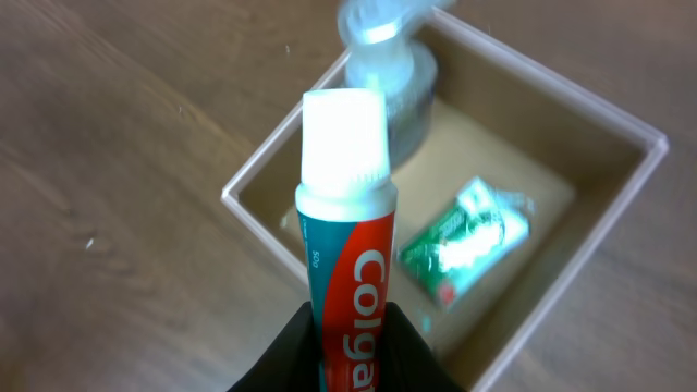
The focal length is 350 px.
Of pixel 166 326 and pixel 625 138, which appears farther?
pixel 166 326

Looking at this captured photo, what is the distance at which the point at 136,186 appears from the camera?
0.361 m

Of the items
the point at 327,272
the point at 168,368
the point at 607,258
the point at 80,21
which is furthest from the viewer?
the point at 80,21

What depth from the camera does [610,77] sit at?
31.2 cm

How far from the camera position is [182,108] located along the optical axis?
1.238 ft

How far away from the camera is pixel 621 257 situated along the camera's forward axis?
27.3cm

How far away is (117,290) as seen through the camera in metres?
0.334

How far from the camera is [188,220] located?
13.43 inches

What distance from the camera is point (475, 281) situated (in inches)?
11.16

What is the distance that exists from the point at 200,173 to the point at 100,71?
0.650 feet

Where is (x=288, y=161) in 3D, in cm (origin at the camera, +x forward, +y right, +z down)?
(26.1, -4.2, -2.4)

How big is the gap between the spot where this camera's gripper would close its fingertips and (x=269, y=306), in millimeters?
231

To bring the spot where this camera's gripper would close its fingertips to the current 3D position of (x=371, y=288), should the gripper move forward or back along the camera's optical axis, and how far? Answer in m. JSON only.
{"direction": "back", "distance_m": 0.022}

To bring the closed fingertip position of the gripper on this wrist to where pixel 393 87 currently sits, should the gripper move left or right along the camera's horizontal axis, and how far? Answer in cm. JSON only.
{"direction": "right", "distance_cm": 2.8}

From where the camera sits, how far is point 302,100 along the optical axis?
351 millimetres

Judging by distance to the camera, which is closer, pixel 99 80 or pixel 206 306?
pixel 206 306

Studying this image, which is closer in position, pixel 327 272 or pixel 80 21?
pixel 327 272

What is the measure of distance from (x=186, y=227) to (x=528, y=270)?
0.301 metres

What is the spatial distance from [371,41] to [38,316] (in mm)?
402

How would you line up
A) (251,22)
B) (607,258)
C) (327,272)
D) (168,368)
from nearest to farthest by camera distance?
(327,272) → (607,258) → (168,368) → (251,22)

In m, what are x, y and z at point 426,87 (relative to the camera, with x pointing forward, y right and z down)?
(0.227, 0.052, -0.069)

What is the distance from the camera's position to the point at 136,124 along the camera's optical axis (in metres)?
0.382

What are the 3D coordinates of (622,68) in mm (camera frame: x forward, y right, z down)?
(312, 247, -113)

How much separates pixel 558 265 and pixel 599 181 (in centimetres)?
9.7

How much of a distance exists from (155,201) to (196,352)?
15.1 cm

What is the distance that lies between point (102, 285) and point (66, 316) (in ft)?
0.144

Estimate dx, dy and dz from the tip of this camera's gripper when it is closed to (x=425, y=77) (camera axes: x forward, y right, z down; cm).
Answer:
(13.1, 5.1, -10.9)
